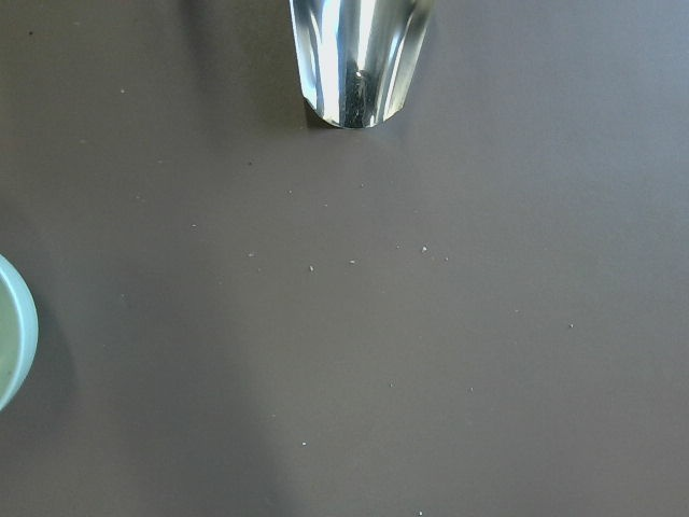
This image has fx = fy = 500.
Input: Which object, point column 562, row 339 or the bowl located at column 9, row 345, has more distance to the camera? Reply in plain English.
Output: Comparing how far point column 562, row 339 and the bowl located at column 9, row 345 are from the camera, the farther is point column 562, row 339.
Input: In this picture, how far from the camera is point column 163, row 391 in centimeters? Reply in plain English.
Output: The camera is separated from point column 163, row 391 by 34 cm.
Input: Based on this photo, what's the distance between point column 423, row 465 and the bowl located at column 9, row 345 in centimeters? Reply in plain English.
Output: The actual distance between point column 423, row 465 and the bowl located at column 9, row 345 is close to 27 cm.
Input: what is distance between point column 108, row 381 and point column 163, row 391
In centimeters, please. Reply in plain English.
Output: The straight-line distance between point column 108, row 381 and point column 163, row 391 is 4 cm.
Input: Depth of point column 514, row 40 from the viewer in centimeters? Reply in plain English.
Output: Measured from the camera, point column 514, row 40 is 35 cm away.
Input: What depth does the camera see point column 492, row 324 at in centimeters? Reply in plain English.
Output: Point column 492, row 324 lies at roughly 35 cm from the camera.
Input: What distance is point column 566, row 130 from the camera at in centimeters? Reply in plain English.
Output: Relative to the camera, point column 566, row 130 sits at a depth of 36 cm.
